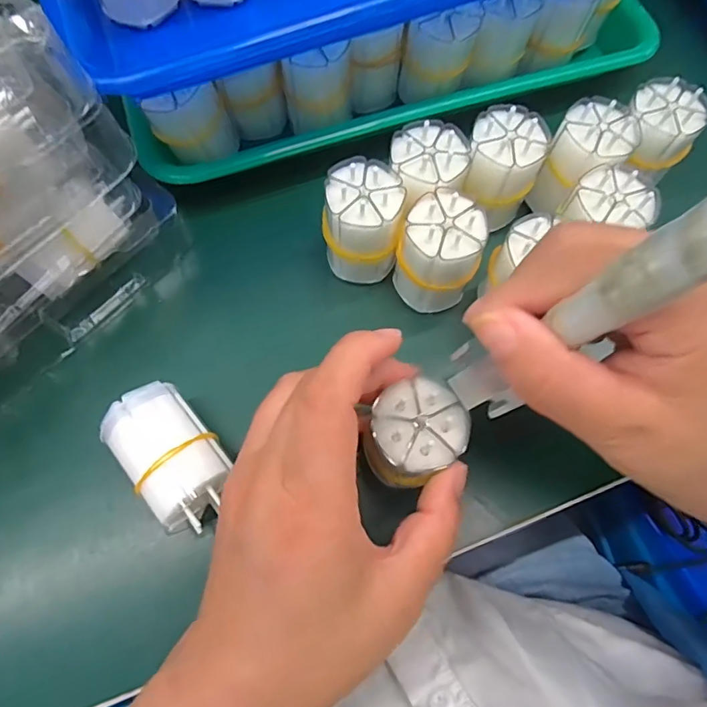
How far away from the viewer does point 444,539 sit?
185 mm

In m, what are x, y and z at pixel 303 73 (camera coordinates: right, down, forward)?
(-0.026, -0.149, 0.267)

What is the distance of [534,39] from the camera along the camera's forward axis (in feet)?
1.008

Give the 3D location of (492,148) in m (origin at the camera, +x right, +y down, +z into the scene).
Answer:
(0.068, -0.100, 0.246)

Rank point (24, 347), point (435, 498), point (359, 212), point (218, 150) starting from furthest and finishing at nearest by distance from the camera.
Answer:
point (218, 150) > point (24, 347) > point (359, 212) > point (435, 498)

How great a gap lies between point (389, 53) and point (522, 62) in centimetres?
9.2

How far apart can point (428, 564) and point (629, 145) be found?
220 mm

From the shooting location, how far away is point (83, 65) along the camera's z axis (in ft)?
0.786

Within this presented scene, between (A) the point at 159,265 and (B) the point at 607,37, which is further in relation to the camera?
(B) the point at 607,37

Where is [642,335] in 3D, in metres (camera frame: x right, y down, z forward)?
(0.087, -0.005, 0.152)

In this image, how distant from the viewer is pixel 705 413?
14.9 centimetres

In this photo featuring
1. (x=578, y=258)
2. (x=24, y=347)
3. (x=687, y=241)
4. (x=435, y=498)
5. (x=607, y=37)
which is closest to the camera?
(x=687, y=241)

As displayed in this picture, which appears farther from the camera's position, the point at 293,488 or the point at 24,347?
the point at 24,347

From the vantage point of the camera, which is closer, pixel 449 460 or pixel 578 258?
pixel 578 258

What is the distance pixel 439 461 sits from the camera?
198 millimetres

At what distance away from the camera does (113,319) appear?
0.276 m

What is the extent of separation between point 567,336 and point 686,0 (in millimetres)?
373

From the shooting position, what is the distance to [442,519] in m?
0.188

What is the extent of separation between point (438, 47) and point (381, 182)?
0.318 ft

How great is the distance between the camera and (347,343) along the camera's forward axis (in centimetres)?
17.9

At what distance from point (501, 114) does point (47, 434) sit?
289 millimetres

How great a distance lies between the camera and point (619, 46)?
329 millimetres

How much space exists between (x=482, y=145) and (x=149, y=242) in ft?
0.602
